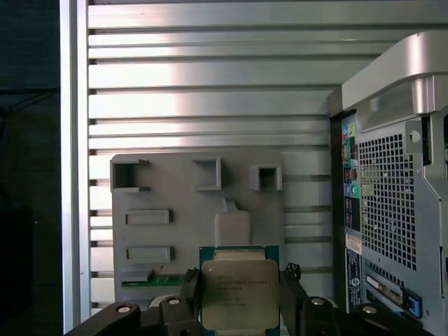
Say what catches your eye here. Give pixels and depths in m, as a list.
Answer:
- cpu (239, 295): 0.152 m
- grey tray (175, 200): 0.352 m

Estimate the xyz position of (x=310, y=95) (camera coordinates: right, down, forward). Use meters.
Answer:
(0.114, -0.099, 0.360)

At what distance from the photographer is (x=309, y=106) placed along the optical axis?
36.0cm

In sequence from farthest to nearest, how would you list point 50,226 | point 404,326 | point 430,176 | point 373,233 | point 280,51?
point 50,226 → point 280,51 → point 373,233 → point 430,176 → point 404,326

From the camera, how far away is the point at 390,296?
276 mm

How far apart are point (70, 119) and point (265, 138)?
10.07 inches

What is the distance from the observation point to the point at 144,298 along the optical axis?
349mm

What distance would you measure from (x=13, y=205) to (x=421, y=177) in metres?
1.46

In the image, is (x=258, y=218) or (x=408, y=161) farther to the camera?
(x=258, y=218)

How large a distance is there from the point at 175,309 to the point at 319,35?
375 mm

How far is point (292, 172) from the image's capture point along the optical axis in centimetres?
36.0

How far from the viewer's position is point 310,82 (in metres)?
0.36

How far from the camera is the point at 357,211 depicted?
0.31 meters

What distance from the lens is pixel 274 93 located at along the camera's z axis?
1.183 ft

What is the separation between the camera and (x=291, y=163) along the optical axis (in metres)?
0.36

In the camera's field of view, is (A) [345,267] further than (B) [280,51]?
No

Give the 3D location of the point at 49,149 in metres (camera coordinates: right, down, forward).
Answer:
(-0.756, -0.095, 1.201)

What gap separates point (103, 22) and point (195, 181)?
0.800 feet
